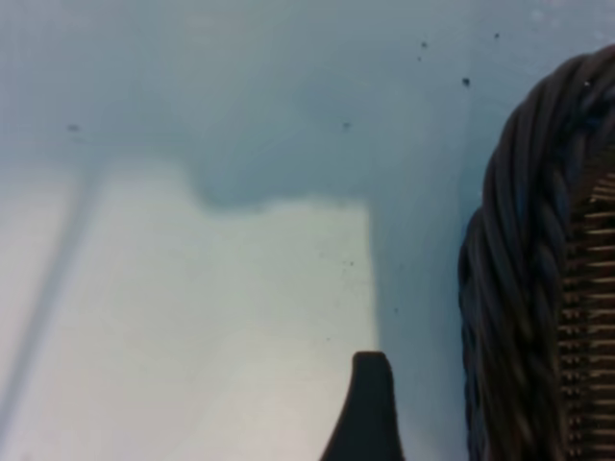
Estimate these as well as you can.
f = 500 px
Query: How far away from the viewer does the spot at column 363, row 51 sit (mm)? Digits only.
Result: 185
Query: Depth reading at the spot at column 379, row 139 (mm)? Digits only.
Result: 187
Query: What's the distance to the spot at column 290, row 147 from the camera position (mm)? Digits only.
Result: 184
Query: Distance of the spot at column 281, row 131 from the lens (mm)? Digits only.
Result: 183
